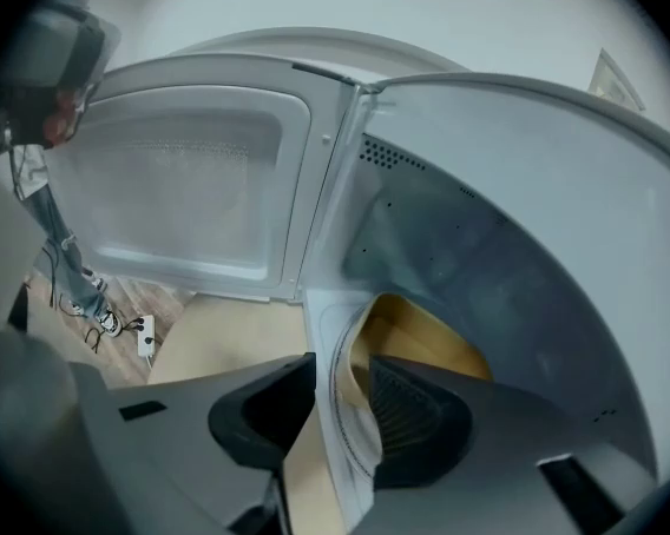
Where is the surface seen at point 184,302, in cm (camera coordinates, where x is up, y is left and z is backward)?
(-4.8, 20.7, -20.1)

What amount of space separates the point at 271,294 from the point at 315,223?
0.120 metres

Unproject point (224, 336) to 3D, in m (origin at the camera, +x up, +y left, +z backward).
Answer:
(-0.086, 0.137, -0.194)

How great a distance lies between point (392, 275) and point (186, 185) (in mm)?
272

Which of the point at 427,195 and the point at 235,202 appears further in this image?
the point at 427,195

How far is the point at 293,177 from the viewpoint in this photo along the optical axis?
12.9cm

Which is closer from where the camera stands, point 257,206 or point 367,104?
point 367,104

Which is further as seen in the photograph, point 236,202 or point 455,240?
point 455,240

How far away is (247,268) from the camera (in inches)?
7.78

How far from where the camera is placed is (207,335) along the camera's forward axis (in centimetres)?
18.7

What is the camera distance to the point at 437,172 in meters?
0.135

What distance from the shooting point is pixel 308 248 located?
18.1 centimetres

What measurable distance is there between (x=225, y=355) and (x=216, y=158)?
0.205m

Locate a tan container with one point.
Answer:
(424, 336)

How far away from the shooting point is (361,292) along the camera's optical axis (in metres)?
0.248

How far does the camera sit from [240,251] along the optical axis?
0.181 meters

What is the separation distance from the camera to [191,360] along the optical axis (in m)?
0.161

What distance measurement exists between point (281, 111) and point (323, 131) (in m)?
0.032
